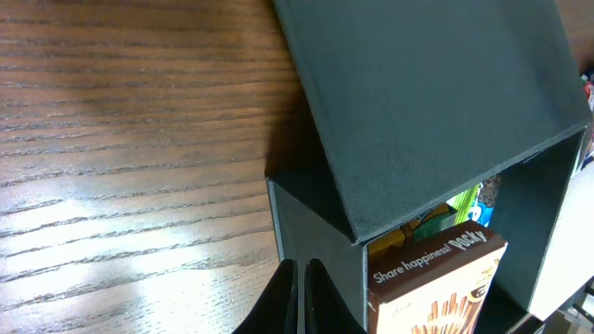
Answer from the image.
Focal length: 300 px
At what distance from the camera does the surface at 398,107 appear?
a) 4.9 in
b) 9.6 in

a

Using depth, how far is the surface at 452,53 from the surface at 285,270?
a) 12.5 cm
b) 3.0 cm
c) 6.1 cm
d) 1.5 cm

a

